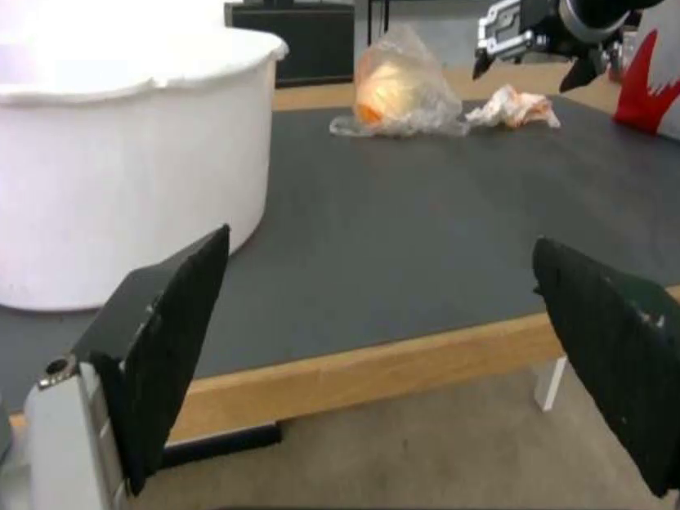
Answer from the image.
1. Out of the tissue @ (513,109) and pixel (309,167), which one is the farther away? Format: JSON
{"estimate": "tissue @ (513,109)"}
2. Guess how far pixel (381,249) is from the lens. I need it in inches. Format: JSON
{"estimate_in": 10.5}
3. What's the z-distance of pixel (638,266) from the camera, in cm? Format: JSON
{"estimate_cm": 25.3}
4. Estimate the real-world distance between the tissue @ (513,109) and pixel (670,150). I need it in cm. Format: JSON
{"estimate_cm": 16.5}
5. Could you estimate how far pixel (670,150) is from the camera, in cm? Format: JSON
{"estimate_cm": 41.7}
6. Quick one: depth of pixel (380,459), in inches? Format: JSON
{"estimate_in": 43.2}
